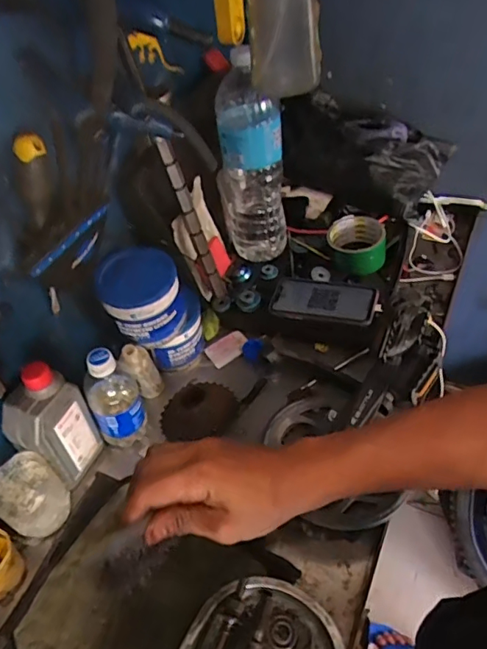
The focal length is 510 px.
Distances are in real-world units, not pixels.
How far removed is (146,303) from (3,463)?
0.248 metres

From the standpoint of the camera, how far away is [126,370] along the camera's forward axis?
662 millimetres

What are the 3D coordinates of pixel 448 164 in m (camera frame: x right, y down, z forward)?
(0.349, -0.273, 0.877)

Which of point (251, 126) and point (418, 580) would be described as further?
point (418, 580)

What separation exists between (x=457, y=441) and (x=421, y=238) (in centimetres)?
56.6

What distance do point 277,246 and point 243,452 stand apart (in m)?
0.509

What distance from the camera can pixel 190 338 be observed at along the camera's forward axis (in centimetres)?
73.7

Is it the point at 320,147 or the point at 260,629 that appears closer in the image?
the point at 260,629

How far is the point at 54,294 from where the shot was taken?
600 millimetres

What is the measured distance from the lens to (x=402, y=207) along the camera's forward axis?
32.26 inches

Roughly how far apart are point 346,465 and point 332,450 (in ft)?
0.054

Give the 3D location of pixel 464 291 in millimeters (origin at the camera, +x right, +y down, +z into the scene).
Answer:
(465, -69, 1081)

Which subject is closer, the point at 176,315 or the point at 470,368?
the point at 176,315

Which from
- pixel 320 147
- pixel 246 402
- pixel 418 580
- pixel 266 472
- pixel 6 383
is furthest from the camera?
pixel 418 580

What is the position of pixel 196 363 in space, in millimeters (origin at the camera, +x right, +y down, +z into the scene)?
(-72, 60, 789)

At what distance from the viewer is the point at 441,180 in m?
0.891

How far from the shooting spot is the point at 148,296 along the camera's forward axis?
0.636 metres

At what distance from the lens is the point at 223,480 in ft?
1.202

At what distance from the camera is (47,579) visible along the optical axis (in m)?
0.578

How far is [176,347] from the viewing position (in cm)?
73.3

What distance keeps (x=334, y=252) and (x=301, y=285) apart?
8.3 cm

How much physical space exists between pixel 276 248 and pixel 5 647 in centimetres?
62.8

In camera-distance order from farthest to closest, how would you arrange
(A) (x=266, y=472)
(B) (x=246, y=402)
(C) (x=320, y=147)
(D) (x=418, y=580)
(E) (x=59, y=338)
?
(D) (x=418, y=580) → (C) (x=320, y=147) → (B) (x=246, y=402) → (E) (x=59, y=338) → (A) (x=266, y=472)
